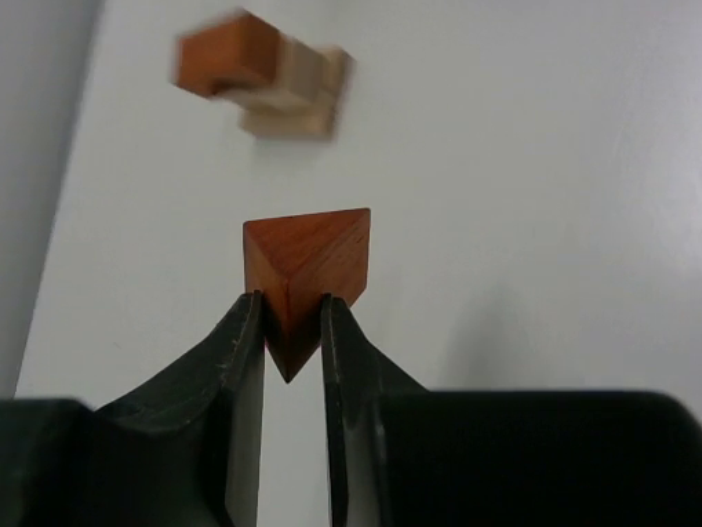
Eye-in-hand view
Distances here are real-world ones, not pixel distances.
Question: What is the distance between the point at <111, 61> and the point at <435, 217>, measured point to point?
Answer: 39.0cm

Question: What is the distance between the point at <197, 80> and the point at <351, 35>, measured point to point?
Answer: 9.1cm

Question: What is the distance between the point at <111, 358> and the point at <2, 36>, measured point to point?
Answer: 36.7cm

